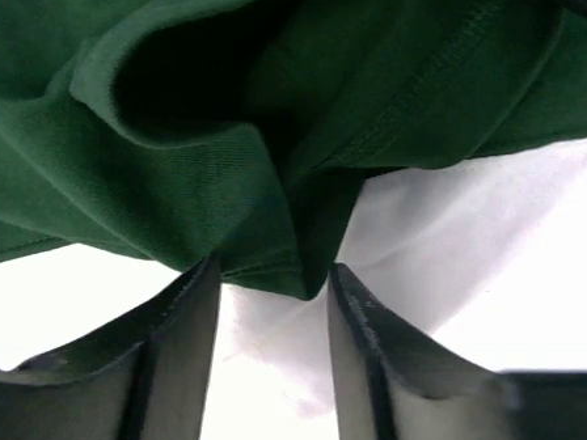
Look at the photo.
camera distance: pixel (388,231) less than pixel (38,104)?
no
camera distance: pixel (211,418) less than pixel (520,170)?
no
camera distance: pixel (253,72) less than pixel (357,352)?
no
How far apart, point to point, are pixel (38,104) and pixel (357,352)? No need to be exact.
0.10 m
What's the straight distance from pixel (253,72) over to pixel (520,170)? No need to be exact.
0.09 m
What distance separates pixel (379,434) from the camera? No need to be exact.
0.06 m
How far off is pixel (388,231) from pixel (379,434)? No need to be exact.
0.10 m
